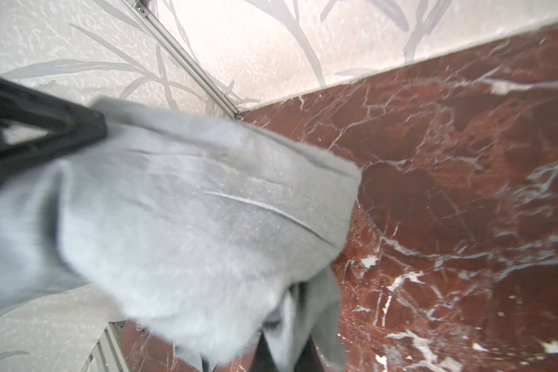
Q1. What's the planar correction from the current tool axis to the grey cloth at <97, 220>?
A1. Left by 7.3 cm, then up by 3.9 cm.

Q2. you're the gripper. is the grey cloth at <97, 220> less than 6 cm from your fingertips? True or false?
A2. False.

